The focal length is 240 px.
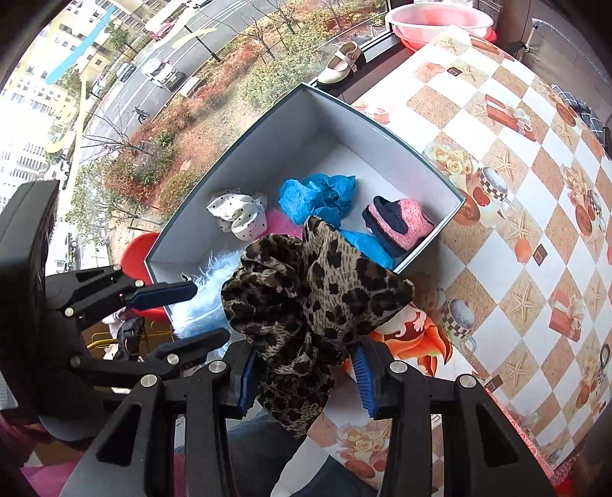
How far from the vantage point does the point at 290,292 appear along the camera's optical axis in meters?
0.084

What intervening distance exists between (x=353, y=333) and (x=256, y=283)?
40mm

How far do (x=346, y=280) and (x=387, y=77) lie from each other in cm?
37.9

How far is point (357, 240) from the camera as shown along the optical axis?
0.230 metres

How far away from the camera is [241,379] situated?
0.241 ft

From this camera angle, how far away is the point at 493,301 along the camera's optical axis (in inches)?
8.49

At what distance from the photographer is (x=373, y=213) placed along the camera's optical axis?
230 millimetres

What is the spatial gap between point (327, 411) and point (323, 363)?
0.721ft

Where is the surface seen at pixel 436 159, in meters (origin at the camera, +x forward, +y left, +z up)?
(0.250, -0.163, 0.130)

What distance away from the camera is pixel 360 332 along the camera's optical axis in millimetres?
86

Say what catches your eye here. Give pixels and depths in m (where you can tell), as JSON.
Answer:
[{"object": "printed tissue pack", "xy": [413, 336], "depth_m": 0.186}, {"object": "leopard-print scrunchie", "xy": [313, 302], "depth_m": 0.084}, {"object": "box", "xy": [380, 129], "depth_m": 0.181}, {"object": "checked tablecloth", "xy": [535, 160]}]

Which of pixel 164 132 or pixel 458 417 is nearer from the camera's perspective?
pixel 458 417

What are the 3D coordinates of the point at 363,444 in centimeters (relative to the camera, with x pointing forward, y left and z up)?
(24.1, -7.4, -24.6)

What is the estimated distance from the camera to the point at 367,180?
0.273 meters

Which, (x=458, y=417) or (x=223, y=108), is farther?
(x=223, y=108)

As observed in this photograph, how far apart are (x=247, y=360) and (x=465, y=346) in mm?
259

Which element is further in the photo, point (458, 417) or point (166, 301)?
point (166, 301)

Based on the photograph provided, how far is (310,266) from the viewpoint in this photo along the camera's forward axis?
0.084 meters
